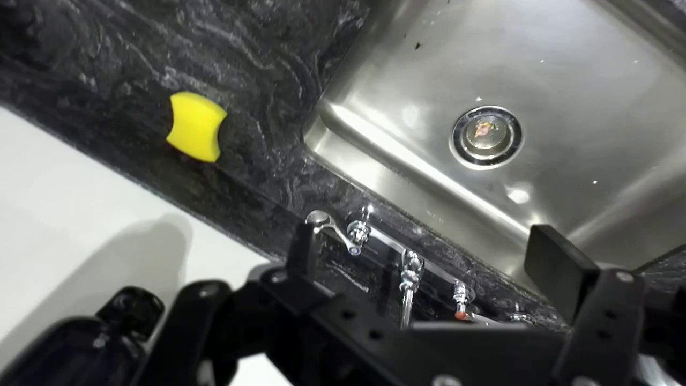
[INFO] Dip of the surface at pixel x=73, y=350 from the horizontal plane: 83°
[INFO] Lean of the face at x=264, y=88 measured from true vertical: 90°
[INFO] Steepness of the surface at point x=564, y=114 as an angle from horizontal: 5°
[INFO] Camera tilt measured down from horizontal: 52°
